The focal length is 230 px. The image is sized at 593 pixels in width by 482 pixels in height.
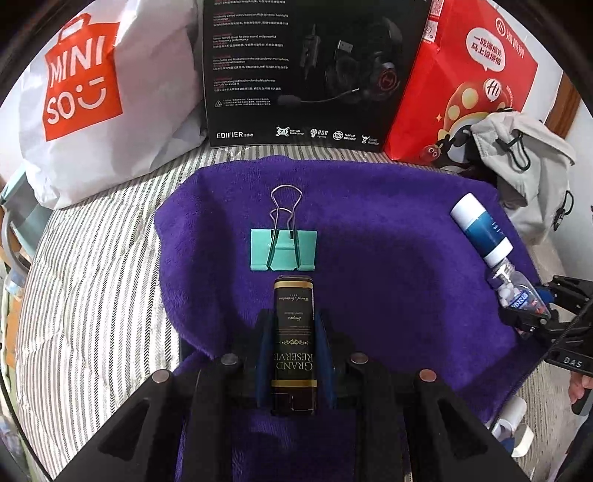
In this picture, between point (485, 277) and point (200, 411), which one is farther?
point (485, 277)

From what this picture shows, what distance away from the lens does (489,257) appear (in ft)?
0.535

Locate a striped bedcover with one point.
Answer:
(93, 278)

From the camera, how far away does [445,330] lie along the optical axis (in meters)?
0.135

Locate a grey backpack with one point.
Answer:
(526, 167)

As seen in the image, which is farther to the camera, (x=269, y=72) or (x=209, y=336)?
(x=269, y=72)

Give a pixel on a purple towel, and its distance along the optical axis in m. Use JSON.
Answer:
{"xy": [389, 241], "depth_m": 0.171}

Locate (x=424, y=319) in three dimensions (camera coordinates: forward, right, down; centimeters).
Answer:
(13.9, 9.4, 4.4)

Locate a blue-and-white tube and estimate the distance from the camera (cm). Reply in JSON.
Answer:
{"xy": [480, 230], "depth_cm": 16.6}

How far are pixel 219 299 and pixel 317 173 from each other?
115 millimetres

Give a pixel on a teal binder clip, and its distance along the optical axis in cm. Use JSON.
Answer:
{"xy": [284, 249], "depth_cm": 14.2}

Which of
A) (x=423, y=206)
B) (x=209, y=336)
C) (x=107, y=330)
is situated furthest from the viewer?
(x=423, y=206)

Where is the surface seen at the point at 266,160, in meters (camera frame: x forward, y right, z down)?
(0.158, -0.020, -0.072)

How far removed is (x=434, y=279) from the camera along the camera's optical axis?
0.157 metres

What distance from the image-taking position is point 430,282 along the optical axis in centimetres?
15.5

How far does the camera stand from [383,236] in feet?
0.566

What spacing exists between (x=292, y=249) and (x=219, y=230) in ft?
0.166

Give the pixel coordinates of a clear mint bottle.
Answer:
[517, 291]

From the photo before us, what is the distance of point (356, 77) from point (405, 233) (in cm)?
16.2

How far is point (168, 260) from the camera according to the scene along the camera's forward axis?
0.110m

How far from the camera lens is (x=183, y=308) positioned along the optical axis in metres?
0.096

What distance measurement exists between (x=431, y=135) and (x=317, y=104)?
0.461ft

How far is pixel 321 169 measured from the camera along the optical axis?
16.4 centimetres
